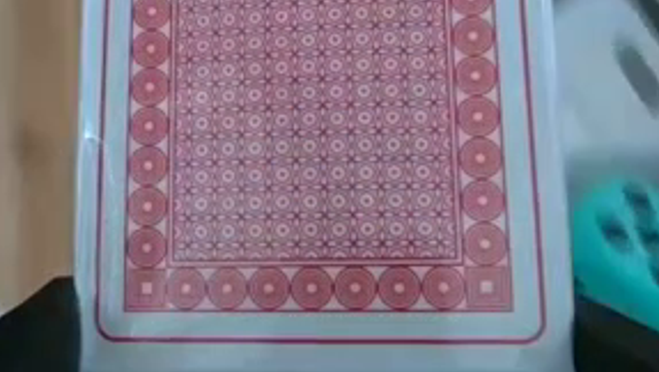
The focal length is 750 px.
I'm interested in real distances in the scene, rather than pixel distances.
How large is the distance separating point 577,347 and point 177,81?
0.063 m

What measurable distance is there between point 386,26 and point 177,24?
3.0 cm

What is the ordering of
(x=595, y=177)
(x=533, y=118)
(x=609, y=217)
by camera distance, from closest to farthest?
(x=533, y=118) < (x=609, y=217) < (x=595, y=177)

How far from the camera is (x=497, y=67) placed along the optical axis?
9.8cm

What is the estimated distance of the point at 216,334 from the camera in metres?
0.096

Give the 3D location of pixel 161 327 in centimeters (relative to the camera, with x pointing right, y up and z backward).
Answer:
(-2.2, -1.9, -9.7)

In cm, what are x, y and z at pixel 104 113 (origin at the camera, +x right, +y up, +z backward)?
(-3.2, 1.0, -10.4)

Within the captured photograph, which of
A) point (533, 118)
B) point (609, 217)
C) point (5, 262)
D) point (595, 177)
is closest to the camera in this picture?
point (533, 118)

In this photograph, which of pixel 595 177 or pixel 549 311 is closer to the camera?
pixel 549 311

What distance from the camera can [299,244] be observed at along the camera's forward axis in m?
0.099

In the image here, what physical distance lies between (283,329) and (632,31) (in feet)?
1.629

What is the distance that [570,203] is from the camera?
1.439 feet

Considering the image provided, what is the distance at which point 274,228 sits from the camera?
0.327 ft

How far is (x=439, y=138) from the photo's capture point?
0.098 meters

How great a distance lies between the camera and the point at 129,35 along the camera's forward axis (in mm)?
106

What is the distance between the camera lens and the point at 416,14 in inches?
3.97

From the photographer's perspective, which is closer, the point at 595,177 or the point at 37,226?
the point at 37,226

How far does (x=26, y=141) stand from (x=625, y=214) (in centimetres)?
33.0

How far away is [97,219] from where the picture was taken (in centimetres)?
10.1

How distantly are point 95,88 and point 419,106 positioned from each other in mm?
46

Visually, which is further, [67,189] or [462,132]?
[67,189]

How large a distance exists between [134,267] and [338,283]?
2.8 cm

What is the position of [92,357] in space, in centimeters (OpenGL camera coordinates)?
(-3.1, -2.3, -9.6)
